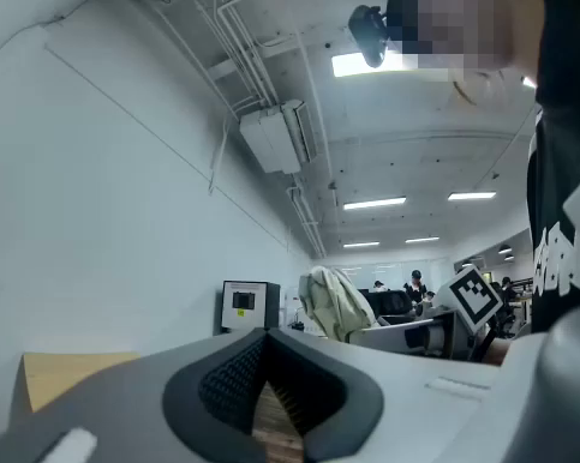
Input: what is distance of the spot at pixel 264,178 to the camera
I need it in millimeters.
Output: 3026 mm
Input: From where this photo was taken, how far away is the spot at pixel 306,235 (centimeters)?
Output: 564.3 cm
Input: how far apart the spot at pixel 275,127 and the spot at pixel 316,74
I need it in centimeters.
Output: 85.3 cm
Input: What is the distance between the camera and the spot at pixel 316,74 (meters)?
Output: 1.774 m
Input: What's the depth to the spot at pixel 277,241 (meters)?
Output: 3.346 m
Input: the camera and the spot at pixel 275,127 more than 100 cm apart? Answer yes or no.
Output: Yes
